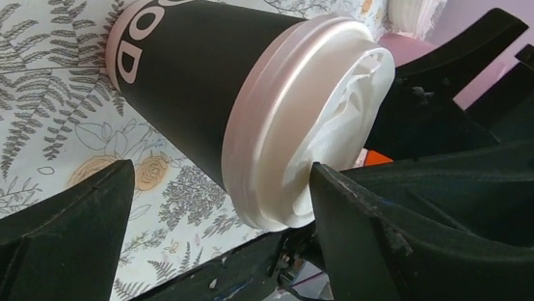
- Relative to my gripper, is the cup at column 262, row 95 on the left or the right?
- Right.
